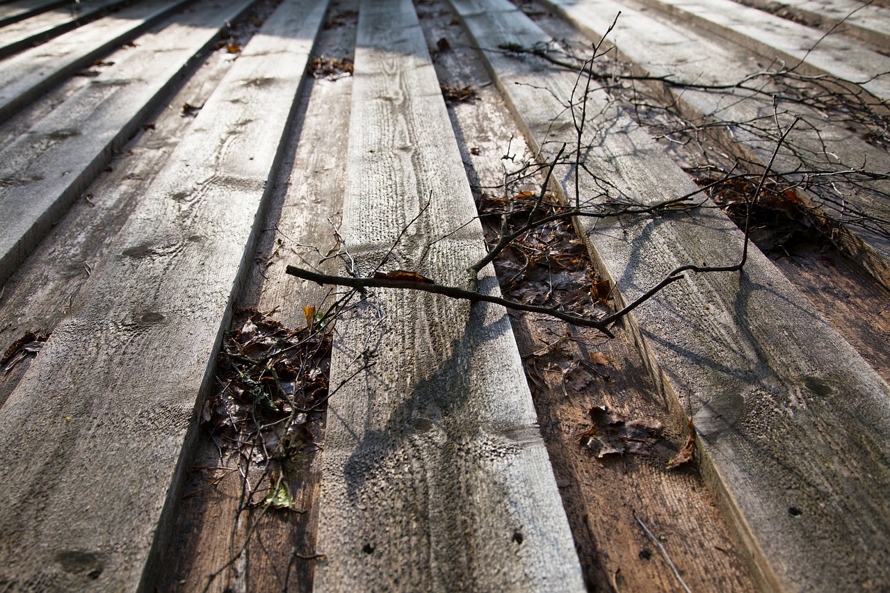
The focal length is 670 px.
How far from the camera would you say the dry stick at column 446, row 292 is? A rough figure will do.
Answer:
I'd estimate 43 cm.
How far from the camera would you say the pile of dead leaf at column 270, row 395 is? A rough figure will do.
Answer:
I'd estimate 42 cm.
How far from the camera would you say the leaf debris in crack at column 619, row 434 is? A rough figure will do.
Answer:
I'd estimate 40 cm.
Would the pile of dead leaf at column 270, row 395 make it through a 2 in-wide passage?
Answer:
No
